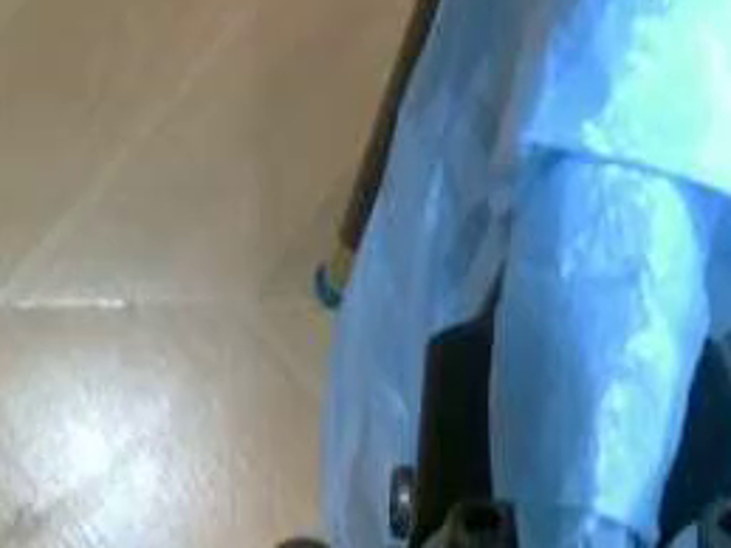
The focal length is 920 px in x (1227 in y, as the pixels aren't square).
Is point (122, 131) less than 20 inches from the camera? Return a boolean.
False
Tell me if point (354, 38) is nearer to the camera than 70 inches. Return a boolean.
True
I want to know how far point (46, 286) is from the camera.
Somewhere near 32 inches.
